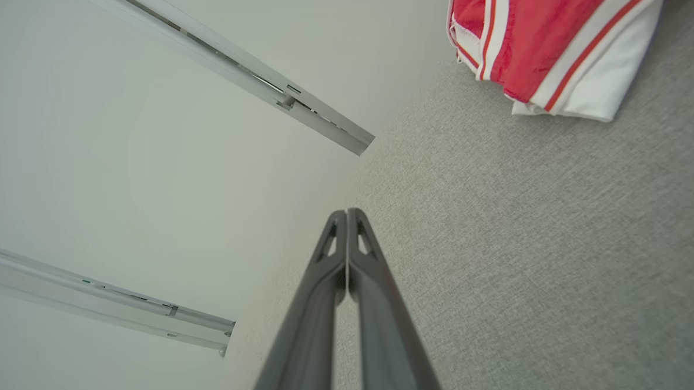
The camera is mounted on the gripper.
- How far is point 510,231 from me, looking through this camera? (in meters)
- 0.183 m.
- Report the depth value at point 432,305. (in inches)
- 8.2 in.
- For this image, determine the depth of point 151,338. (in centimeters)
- 114.8 cm.
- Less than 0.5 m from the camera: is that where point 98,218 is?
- Nope.
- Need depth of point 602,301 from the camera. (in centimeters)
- 13.3 cm.
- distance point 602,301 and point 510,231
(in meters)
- 0.058 m.
